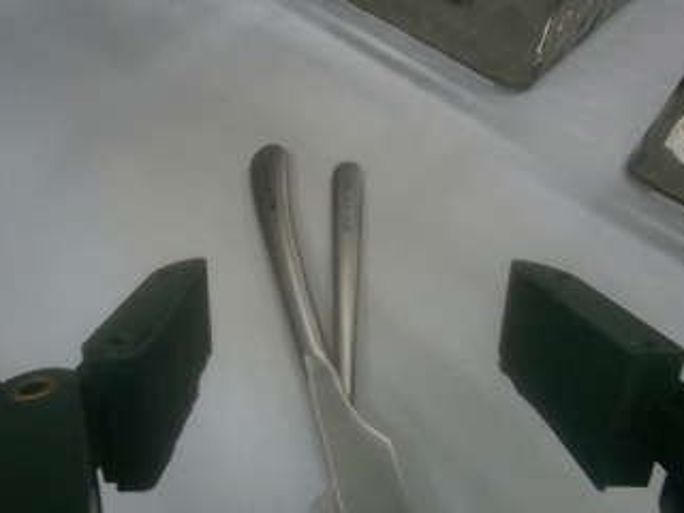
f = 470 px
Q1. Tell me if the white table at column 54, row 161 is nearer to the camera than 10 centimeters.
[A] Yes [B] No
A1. [B] No

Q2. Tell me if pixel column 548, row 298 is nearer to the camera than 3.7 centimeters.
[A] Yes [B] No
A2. [B] No

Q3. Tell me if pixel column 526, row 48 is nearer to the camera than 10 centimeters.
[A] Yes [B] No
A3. [B] No

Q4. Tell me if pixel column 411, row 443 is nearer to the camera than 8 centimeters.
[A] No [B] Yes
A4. [A] No

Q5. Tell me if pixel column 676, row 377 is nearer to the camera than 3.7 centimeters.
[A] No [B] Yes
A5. [A] No

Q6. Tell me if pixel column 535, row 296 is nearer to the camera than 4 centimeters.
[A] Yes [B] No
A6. [B] No

